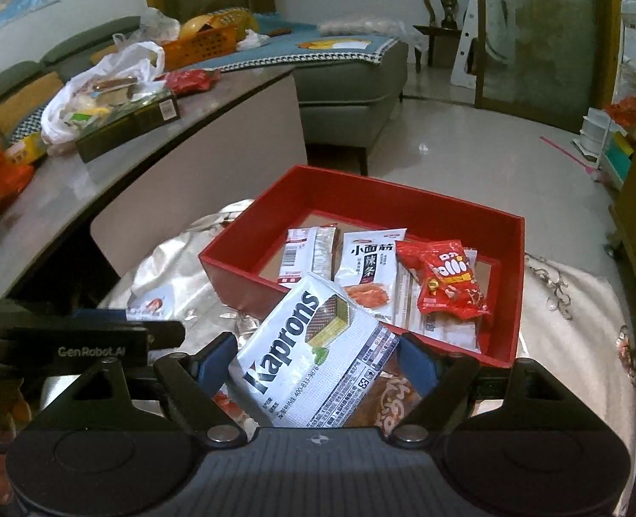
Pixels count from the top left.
| the white plastic bag at 103,88 / the sofa at 354,83 distance | 623 millimetres |
| the white barcode pack at 307,254 / the white spicy-strip pack at 369,271 distance | 79 millimetres |
| the spot at pixel 536,109 / the dark box at 128,121 distance | 1891 millimetres |
| the tiled floor at 469,156 / the red snack bag at 448,280 distance | 1006 millimetres |
| the spot at pixel 478,318 / the orange basket at 201,45 distance | 1192 millimetres |
| the grey table at 65,199 / the red box at 244,254 distance | 280 millimetres |
